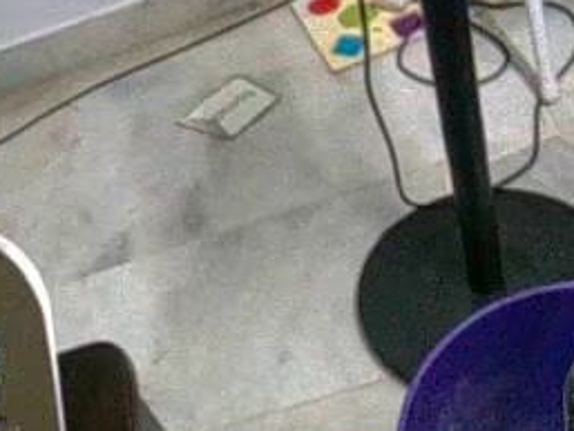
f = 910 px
How far is pixel (280, 266) from where the picture was taken?
A. 59.8 cm
B. 208.0 cm
C. 111.5 cm
D. 32.0 cm
C

What is the distance between the camera and pixel (429, 429)?
A. 39.2 cm
B. 66.0 cm
B

For this image, determine the depth of pixel (217, 246).
A. 116.1 cm
B. 65.3 cm
C. 36.7 cm
A

Give me the range from the camera to pixel (27, 141).
A. 248.2 cm
B. 444.6 cm
C. 138.5 cm
D. 796.7 cm
C

Depth of pixel (349, 148) from the viewer?
A. 121.7 cm
B. 56.9 cm
A

Depth to pixel (233, 266), please.
A. 113.2 cm
B. 66.7 cm
A

Could you estimate how far pixel (106, 228) is from the camera?
A. 122.8 cm
B. 264.7 cm
A

